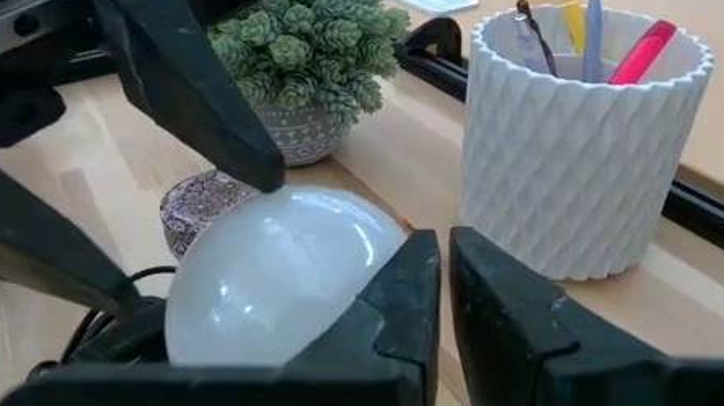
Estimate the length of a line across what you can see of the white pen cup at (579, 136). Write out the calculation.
True size ≈ 10.6 cm
Endpoints: (467, 96), (674, 171)
Apparent size = √((674 - 467)² + (171 - 96)²) = 220 px
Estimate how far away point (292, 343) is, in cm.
10.4
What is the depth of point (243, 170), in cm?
13.6
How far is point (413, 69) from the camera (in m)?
0.513
